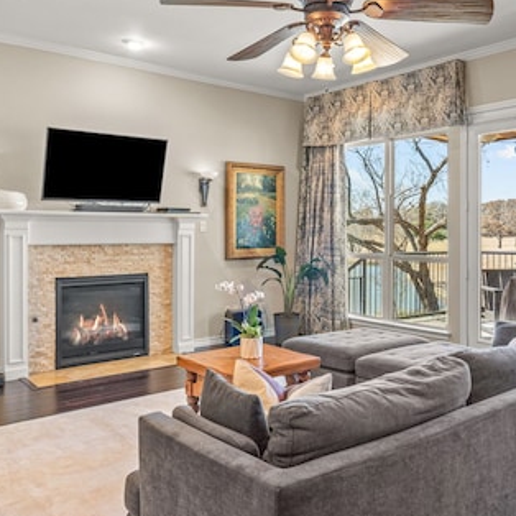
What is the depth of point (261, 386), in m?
2.156
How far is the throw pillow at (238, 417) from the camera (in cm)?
178.4
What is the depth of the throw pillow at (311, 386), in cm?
207.1
